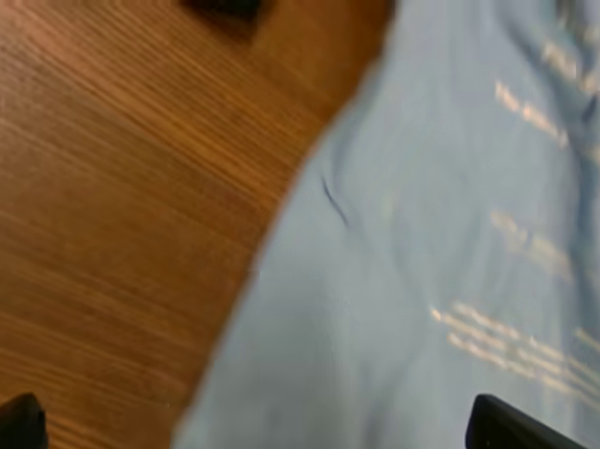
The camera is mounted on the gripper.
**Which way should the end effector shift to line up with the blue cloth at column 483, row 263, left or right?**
Going by the photo, right.

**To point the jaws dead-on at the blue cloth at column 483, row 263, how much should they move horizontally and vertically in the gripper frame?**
Move the gripper 0.123 meters right and 0.042 meters down.

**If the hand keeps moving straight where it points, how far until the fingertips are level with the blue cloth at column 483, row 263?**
0.153 meters forward.

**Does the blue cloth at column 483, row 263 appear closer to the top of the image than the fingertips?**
Yes.

